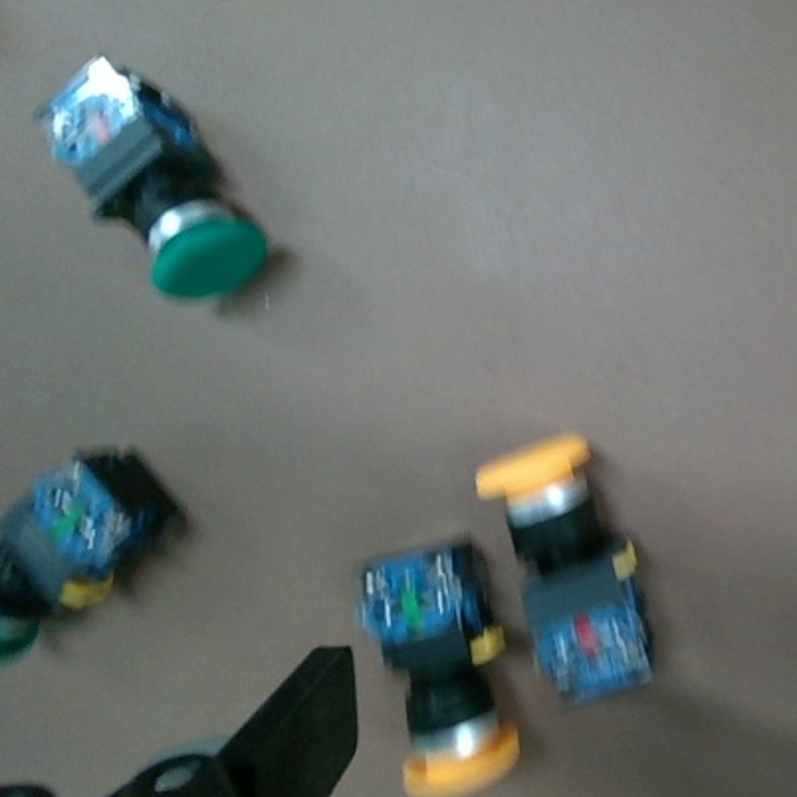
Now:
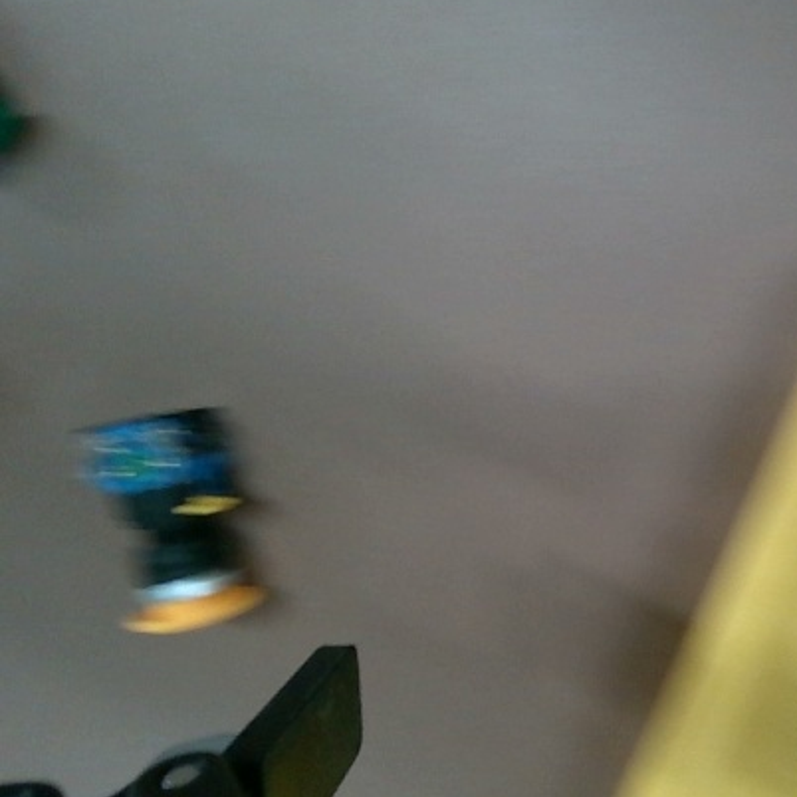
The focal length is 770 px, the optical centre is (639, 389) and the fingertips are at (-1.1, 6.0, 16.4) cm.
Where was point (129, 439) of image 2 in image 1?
[396, 575]
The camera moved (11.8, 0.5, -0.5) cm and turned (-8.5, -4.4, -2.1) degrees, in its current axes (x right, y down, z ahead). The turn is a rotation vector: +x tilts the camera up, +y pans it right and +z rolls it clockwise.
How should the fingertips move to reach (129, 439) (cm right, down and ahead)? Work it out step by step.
In image 1: (396, 575)
Lens distortion: small
Corrected for the turn = (396, 575) rotated by (8.5, 4.4, 2.1) degrees = (460, 447)
Shift in x = 460 - 129 = 331 px
Pixels from centre = 460 - 639 = -179 px
Depth = (focal length * move right - pixels from centre * move ahead) / shift = (770 * 11.8 - (-179) * (-0.5)) / 331 = (9086 - 89.5) / 331 = 8996.5 / 331 = 27.2 cm
Right of the camera ~ -18.2 cm
Down from the camera ~ 1.8 cm
From the fingertips = (right, down, depth) - fingertips = (-18.2, 1.8, 27.2) - (-1.1, 6.0, 16.4) = (-17.1, -4.2, 10.8) cm
Would closing now pinch that exact spot? no
